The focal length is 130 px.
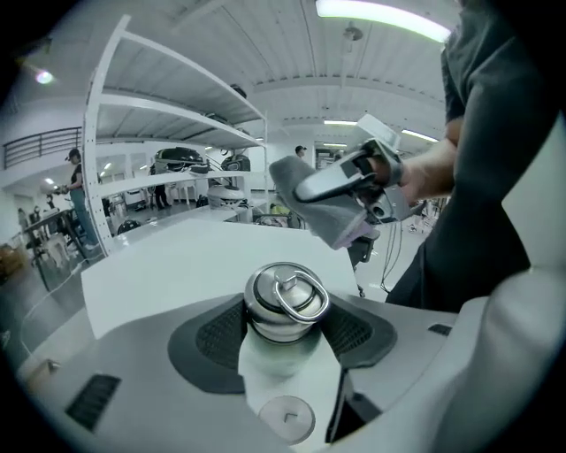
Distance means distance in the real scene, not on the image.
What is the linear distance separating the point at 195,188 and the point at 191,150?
331.8cm

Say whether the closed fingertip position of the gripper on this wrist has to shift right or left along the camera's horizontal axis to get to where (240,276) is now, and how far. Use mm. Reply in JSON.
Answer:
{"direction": "left", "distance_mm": 102}

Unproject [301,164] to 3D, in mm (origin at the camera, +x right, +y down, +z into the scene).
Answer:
(23, -78, 151)

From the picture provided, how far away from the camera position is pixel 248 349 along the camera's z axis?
5.53 inches

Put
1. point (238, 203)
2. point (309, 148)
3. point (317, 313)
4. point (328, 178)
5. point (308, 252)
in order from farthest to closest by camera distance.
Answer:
point (309, 148) → point (238, 203) → point (308, 252) → point (328, 178) → point (317, 313)

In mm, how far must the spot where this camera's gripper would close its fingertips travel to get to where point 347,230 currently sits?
75

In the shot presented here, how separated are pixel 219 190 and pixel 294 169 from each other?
1420 mm

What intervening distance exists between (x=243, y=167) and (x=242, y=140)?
379 mm

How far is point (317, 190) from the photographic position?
138 millimetres

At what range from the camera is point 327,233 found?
131 millimetres

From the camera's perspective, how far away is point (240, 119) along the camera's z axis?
1.551 m

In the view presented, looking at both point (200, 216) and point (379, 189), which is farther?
point (200, 216)

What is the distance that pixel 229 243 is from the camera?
422 mm

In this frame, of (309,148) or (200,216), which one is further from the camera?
(309,148)

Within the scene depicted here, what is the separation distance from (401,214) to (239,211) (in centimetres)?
135.4

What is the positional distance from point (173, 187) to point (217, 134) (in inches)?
147.58

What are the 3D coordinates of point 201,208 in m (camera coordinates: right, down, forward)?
(-0.949, -0.242, 1.423)

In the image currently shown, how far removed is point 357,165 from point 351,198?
0.149 feet

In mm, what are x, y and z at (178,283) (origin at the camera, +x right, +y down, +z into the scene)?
(-235, 124, 246)

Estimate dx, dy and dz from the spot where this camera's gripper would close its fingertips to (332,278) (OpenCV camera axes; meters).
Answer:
(0.102, 0.055, 0.164)

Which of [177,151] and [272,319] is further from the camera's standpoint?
[177,151]

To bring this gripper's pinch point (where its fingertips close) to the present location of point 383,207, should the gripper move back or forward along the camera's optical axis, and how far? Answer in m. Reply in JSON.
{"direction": "forward", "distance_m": 0.040}

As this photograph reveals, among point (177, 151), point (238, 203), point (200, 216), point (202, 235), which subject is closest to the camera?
point (202, 235)

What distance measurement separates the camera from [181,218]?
1.046 meters

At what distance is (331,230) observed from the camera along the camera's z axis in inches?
5.04

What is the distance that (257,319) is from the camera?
0.072 m

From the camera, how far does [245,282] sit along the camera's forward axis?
26.6 cm
